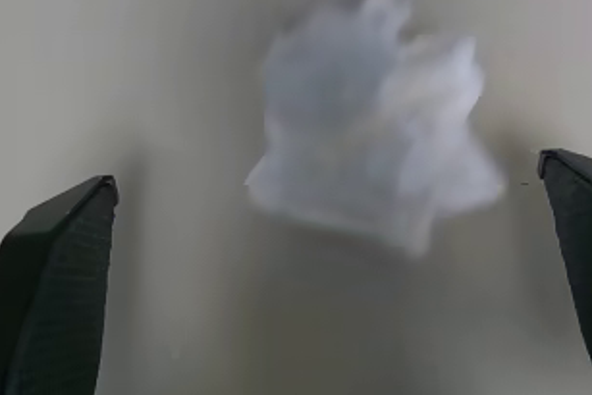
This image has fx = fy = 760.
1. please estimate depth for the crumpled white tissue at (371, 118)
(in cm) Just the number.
16.0
